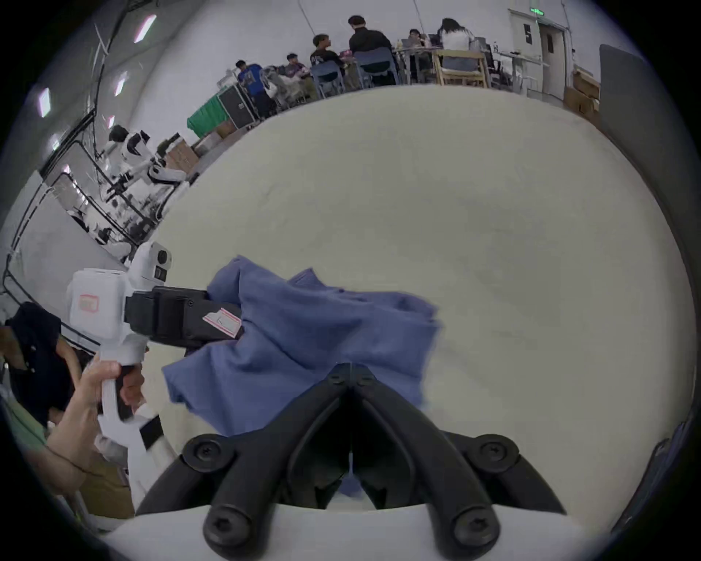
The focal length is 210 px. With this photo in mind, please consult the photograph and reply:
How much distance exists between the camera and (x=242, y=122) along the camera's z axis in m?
3.603

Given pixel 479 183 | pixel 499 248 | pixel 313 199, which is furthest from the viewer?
pixel 313 199

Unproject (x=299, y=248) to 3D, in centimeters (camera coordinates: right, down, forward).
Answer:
(-7.0, -4.5, 28.1)

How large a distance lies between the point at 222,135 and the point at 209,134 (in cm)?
46.4

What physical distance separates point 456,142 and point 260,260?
16.97 inches

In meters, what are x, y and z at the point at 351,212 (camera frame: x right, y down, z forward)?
(0.001, -0.100, 0.289)

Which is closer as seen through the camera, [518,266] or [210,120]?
[518,266]

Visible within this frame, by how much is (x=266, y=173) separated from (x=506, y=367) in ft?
2.011

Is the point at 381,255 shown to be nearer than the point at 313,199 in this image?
Yes

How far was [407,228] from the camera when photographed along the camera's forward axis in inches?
9.68

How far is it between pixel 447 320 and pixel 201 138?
9100 millimetres

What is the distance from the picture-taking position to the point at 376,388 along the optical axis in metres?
0.085

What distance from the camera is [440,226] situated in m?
0.234

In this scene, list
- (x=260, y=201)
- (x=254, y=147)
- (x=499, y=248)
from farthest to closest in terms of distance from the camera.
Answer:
(x=254, y=147) > (x=260, y=201) > (x=499, y=248)

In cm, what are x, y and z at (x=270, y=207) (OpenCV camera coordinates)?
(-15.4, -14.3, 36.8)

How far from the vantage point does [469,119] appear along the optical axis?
372 mm

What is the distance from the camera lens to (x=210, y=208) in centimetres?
50.0

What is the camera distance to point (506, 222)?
0.209 metres

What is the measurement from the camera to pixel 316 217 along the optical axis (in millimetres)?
306

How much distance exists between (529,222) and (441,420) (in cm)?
25.5

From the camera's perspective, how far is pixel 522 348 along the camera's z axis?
0.142m

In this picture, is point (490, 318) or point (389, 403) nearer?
point (389, 403)

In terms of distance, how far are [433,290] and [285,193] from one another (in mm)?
333
